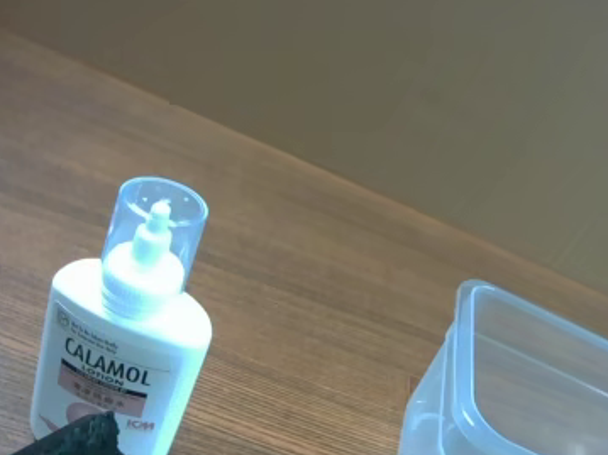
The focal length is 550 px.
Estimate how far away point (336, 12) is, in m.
0.532
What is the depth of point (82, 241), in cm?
35.6
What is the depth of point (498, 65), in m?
0.551
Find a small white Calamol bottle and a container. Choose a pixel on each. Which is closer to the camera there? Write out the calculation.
Small white Calamol bottle: at (127, 330), depth ≈ 19.4 cm
Container: at (539, 401), depth ≈ 36.6 cm
Comparison: 19.4 < 36.6
Answer: small white Calamol bottle
